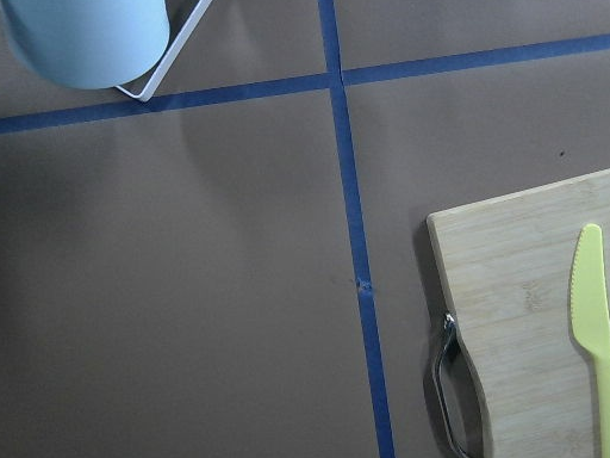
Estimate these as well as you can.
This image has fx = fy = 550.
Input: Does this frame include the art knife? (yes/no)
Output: no
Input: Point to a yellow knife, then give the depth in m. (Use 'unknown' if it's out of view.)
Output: (x=602, y=361), 0.335 metres
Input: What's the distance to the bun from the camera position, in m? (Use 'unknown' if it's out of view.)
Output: unknown
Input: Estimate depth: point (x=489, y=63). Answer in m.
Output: around 0.346 metres
